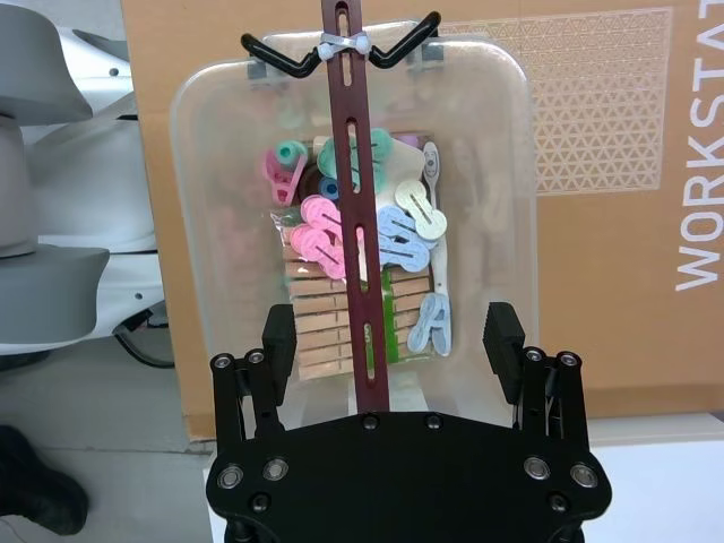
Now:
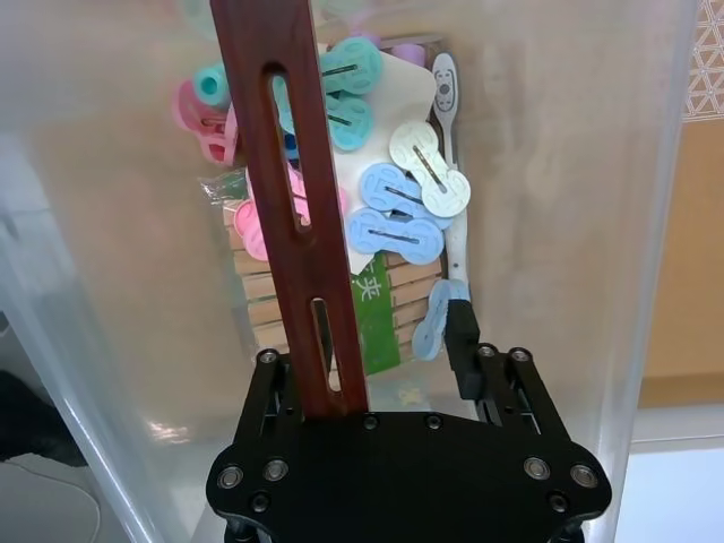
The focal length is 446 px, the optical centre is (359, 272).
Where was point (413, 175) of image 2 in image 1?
[410, 213]
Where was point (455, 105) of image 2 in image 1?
[437, 173]
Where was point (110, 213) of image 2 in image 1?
[201, 236]
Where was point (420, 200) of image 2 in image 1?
[414, 229]
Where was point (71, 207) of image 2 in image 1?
[176, 231]
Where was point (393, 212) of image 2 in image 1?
[396, 237]
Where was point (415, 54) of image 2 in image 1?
[412, 141]
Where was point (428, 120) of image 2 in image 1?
[420, 180]
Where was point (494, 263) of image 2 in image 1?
[468, 284]
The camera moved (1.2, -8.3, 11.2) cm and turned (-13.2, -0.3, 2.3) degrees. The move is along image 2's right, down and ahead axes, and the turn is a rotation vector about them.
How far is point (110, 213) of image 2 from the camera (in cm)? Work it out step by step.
Same point in image 1: (201, 236)
Lens distortion: small
With the camera's turn undone = (201, 236) rotated by (13.2, 0.3, -2.3) degrees = (193, 136)
Shift in x = 193 − 110 = 83 px
Pixels from centre = 193 − 359 = -166 px
Depth = (focal length × move right − pixels from centre × move ahead) / shift = (446 × 1.2 − (-166) × 11.2) / 83 = (535.2 − (-1859.2)) / 83 = 2394.4 / 83 = 28.8 cm
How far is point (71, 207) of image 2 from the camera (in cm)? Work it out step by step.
Same point in image 1: (176, 231)
Lens distortion: small
With the camera's turn undone = (176, 231) rotated by (13.2, 0.3, -2.3) degrees = (166, 131)
Shift in x = 166 − 71 = 95 px
Pixels from centre = 166 − 359 = -193 px
Depth = (focal length × move right − pixels from centre × move ahead) / shift = (446 × 1.2 − (-193) × 11.2) / 95 = (535.2 − (-2161.6)) / 95 = 2696.8 / 95 = 28.4 cm
